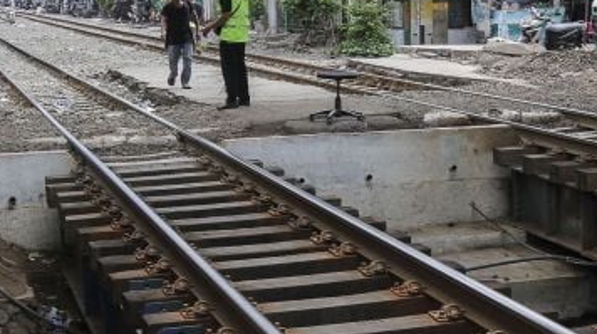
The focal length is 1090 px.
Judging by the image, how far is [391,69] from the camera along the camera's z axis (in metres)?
22.9

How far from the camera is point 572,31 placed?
2698 cm

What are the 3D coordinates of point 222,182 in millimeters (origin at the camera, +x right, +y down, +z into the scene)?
(-662, 131, 9543)

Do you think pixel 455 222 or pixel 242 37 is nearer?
pixel 455 222

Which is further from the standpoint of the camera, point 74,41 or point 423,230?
point 74,41

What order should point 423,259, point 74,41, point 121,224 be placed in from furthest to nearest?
point 74,41
point 121,224
point 423,259

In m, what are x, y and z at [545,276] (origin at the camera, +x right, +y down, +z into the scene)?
(2.27, 1.00, 9.88)

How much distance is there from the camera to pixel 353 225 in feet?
23.7

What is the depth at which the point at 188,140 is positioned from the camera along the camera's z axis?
450 inches

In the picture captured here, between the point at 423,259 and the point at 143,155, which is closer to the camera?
the point at 423,259

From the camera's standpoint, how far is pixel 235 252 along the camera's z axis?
719cm

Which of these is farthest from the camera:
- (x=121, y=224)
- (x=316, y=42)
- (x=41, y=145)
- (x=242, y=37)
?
(x=316, y=42)

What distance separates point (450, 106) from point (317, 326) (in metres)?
8.81

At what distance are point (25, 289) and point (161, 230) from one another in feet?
5.29

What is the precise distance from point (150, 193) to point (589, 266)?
154 inches

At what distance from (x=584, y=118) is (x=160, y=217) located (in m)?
5.87

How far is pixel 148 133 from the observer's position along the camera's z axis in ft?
41.2

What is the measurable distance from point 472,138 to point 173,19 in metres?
7.82

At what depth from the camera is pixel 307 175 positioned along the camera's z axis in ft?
35.8

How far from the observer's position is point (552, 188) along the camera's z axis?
10.3m

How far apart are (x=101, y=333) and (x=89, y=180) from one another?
2457 millimetres

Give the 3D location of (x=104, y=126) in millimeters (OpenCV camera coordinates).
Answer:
(-2353, -492, 13426)

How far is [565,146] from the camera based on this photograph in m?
10.3
